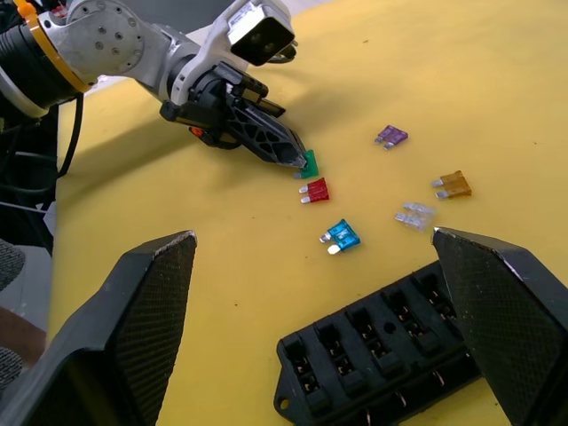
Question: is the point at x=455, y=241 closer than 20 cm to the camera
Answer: Yes

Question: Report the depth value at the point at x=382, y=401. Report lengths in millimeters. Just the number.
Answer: 143

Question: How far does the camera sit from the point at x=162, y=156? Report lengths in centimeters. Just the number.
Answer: 31.5

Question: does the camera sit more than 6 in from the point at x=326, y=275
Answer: Yes

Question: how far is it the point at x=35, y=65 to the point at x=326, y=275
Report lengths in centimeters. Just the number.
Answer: 27.6

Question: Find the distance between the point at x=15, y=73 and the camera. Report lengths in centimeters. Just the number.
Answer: 26.9

